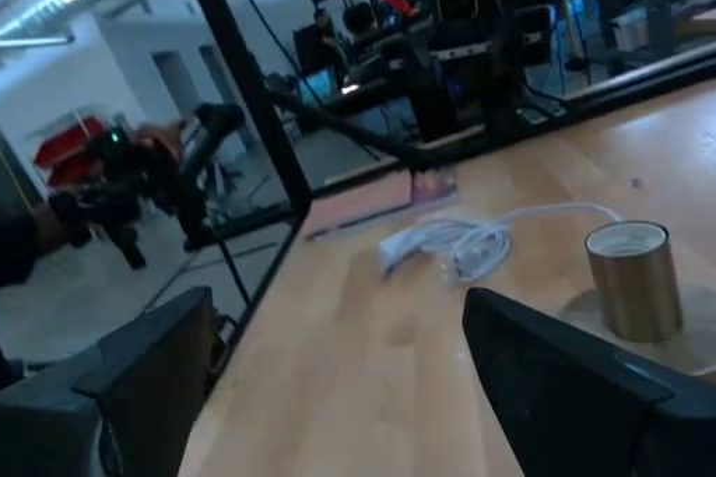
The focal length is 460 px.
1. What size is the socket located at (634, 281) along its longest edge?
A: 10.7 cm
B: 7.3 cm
B: 7.3 cm
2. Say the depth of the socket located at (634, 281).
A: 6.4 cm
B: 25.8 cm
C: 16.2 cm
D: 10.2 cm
B: 25.8 cm
